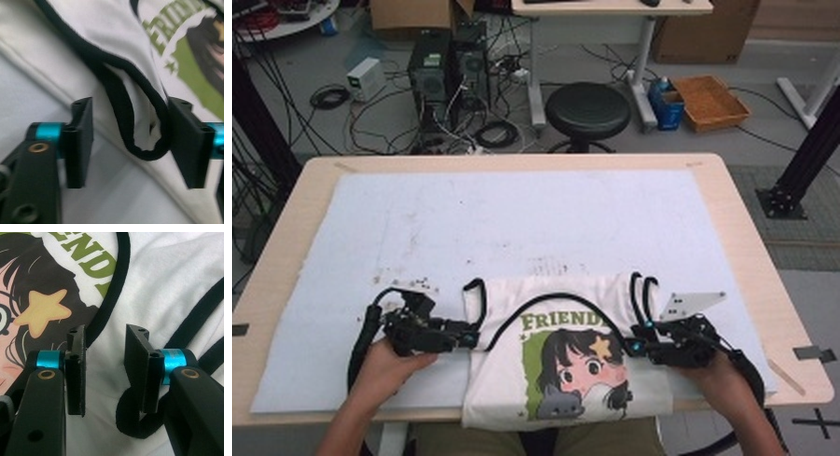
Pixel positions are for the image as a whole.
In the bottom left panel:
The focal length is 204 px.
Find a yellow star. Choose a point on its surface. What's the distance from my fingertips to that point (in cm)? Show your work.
Where the fingertips would meet: pixel (101, 355), depth: about 11.2 cm
Yellow star: pixel (42, 311), depth: about 13.0 cm
Forward = object depth - fingertip depth = 13.0 - 11.2 = 1.8 cm
Right of the fingertips: about -3.6 cm
Down from the fingertips: about -2.7 cm
Straight-line distance = sqrt(forward^2 + right^2 + down^2) = sqrt(1.8^2 + (-3.6)^2 + (-2.7)^2) = 4.8 cm
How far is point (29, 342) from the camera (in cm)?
12.1
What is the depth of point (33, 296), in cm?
13.7
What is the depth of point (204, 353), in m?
0.105
